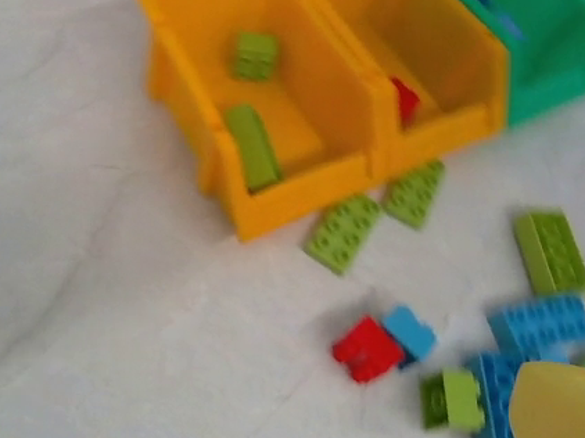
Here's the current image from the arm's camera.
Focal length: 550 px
Would the orange bin located at (320,108) fit inside a box that only just holds the eight-stud lime brick located at (340,236)?
=> no
Would making a life-size cutout of the eight-stud lime brick located at (340,236) as large as the orange bin located at (320,108) really is require scaling it down?
=> no
